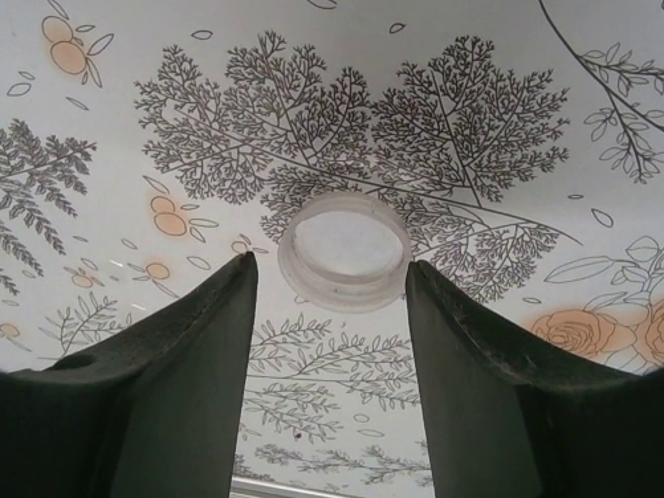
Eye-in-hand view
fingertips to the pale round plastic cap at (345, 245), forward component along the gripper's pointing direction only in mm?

15

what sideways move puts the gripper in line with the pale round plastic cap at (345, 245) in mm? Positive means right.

+4

